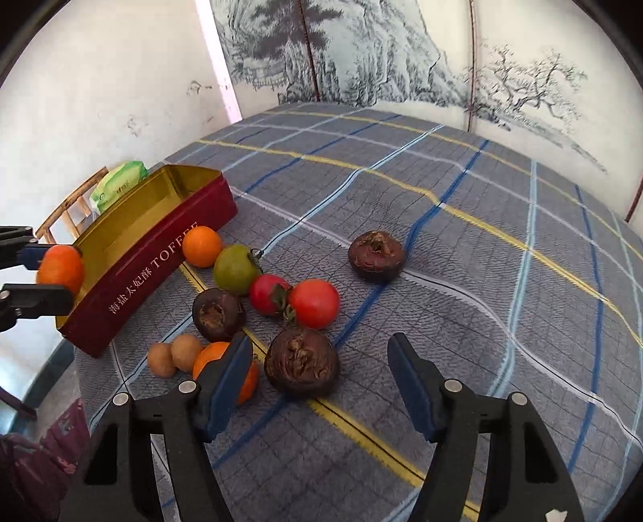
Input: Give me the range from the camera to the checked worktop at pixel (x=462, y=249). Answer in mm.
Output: approx. 184 mm
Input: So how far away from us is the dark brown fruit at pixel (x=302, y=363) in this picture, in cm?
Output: approx. 12.0 cm
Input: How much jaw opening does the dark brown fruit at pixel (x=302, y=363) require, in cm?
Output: approx. 4.0 cm
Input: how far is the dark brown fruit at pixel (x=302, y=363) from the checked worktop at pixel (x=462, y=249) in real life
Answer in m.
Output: approx. 0.159 m
